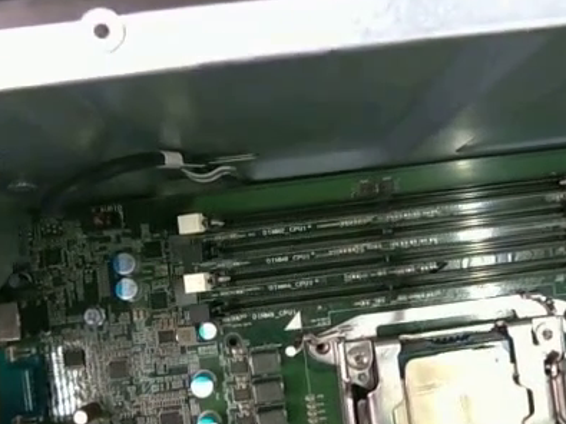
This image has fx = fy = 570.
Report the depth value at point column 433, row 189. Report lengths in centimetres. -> Somewhere near 21.5 cm.
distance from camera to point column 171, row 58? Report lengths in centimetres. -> Approximately 6.4 cm.
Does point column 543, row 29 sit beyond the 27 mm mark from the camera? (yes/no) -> Yes.
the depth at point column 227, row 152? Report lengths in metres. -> That's 0.179 m.
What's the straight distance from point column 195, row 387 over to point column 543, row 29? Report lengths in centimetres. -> Roughly 16.5 cm in a straight line.
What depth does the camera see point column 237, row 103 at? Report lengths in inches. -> 5.1 in or so.
